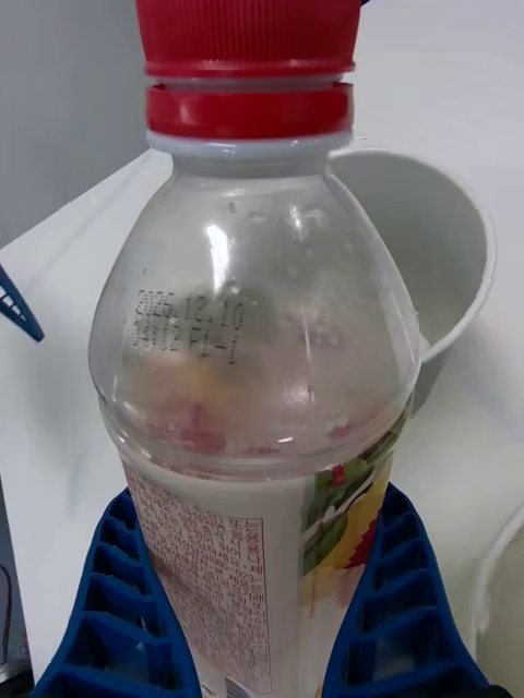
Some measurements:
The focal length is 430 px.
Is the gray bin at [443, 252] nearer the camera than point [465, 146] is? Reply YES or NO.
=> YES
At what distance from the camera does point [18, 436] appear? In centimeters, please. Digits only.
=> 60.7
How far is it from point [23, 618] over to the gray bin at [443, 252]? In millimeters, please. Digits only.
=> 610
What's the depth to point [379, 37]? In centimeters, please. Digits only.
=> 73.6
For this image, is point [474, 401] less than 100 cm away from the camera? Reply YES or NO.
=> YES
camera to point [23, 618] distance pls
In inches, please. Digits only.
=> 19.7
